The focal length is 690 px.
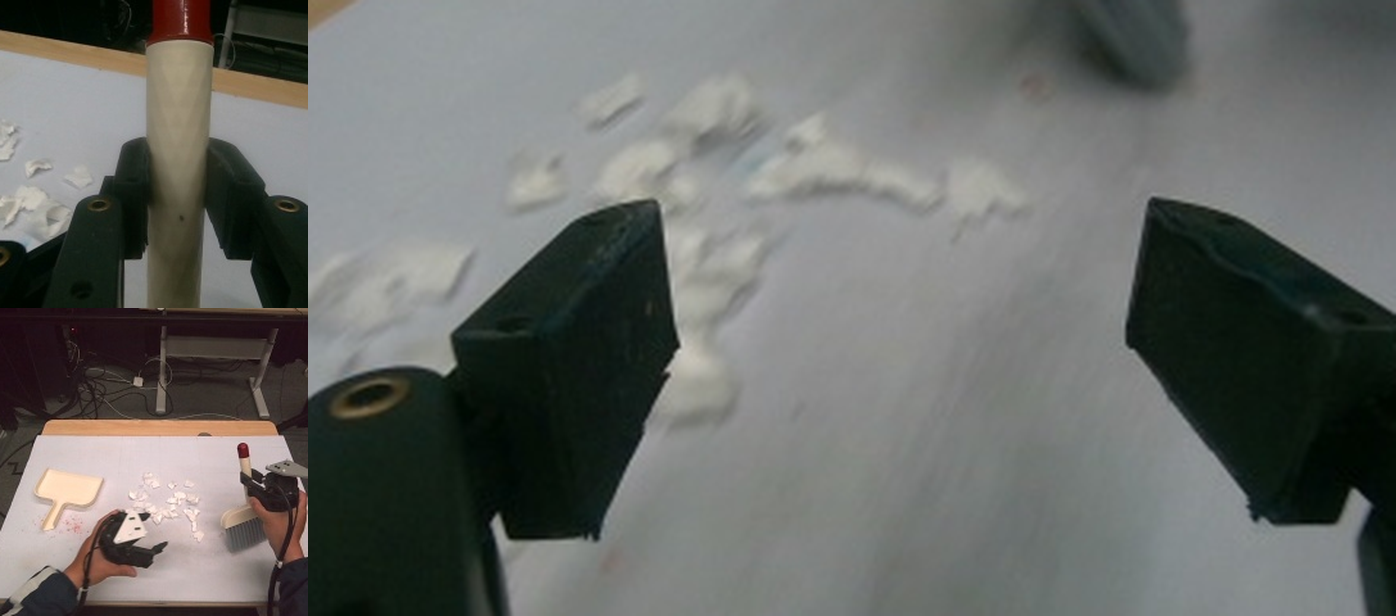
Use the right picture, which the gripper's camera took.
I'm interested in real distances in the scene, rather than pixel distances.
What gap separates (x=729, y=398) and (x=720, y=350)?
1.6 centimetres

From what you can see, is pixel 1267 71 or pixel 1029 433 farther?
pixel 1267 71

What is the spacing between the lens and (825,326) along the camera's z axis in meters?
0.207

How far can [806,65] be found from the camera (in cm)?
27.8

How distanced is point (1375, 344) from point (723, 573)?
0.475ft

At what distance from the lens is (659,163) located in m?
0.256

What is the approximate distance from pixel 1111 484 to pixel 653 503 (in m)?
0.117

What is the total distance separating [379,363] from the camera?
22.0 cm

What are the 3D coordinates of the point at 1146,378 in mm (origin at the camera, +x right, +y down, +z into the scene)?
(79, 19, 184)

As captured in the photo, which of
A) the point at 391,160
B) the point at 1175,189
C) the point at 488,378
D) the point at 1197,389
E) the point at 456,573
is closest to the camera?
the point at 456,573

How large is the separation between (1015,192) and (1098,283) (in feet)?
0.143

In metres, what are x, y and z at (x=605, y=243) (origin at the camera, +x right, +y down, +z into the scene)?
(-0.034, -0.009, 0.094)

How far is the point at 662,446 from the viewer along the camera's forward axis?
0.191 meters

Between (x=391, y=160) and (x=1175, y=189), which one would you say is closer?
(x=1175, y=189)

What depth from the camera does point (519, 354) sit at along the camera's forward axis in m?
0.074

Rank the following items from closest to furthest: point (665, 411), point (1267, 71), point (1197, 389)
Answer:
point (1197, 389)
point (665, 411)
point (1267, 71)

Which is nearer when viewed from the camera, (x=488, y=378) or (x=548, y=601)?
(x=488, y=378)

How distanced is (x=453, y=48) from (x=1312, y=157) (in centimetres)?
35.6

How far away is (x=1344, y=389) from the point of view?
0.244 feet

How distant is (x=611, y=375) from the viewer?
9.0cm

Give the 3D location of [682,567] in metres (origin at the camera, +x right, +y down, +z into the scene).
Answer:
(-0.042, 0.064, 0.172)

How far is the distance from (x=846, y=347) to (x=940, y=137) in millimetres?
90

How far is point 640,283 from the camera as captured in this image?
0.099 m
